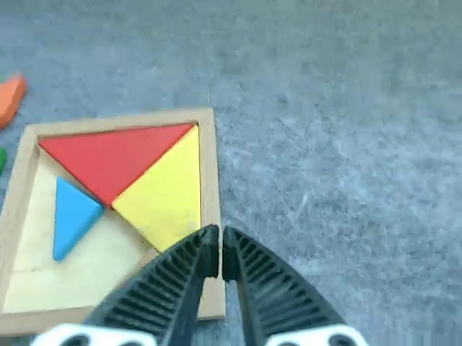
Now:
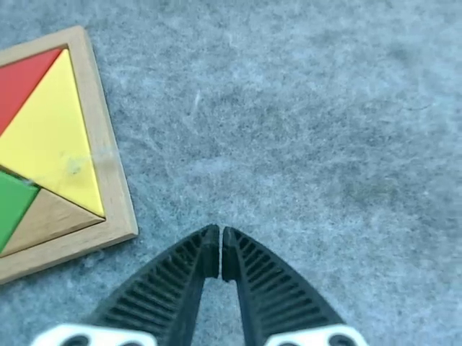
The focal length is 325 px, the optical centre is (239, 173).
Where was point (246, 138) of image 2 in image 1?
[343, 246]
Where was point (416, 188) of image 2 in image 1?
out of view
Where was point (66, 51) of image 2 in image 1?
[196, 127]
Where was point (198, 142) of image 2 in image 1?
[297, 237]
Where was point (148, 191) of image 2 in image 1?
hidden
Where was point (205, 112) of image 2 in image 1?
[307, 211]
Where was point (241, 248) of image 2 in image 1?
on the gripper
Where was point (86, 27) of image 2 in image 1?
[213, 109]
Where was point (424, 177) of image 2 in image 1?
out of view
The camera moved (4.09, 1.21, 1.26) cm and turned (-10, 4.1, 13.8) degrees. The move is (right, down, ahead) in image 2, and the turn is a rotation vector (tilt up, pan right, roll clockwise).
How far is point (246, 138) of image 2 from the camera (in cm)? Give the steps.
Same point in image 1: (343, 246)
Lens distortion: small
With the camera's turn undone = (343, 246) rotated by (10, -4.1, -13.8) degrees = (324, 165)
Disparity in x = 324 - 246 = 78 px
Pixels from centre = 324 - 239 = 85 px
Depth = (focal length * move right - pixels from centre * move ahead) / disparity = (325 * 4.09 - 85 * 1.26) / 78 = (1329.25 - 107.1) / 78 = 1222.15 / 78 = 15.7 cm
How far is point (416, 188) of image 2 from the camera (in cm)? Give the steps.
Same point in image 1: out of view, so can't triangulate
Depth: about 14.7 cm
